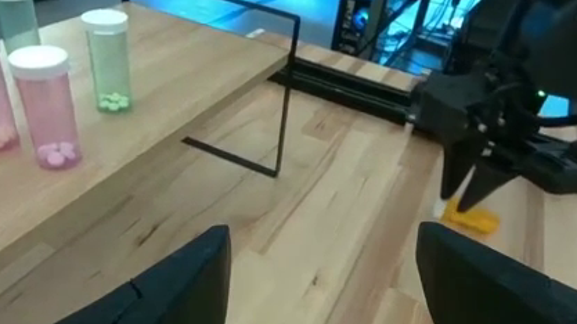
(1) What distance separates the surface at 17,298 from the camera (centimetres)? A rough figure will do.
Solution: 34 centimetres
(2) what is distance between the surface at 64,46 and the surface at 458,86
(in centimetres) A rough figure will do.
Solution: 33 centimetres
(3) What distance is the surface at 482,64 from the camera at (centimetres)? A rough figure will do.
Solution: 40 centimetres
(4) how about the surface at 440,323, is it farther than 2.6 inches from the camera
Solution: Yep
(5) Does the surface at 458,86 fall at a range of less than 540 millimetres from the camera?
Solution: Yep
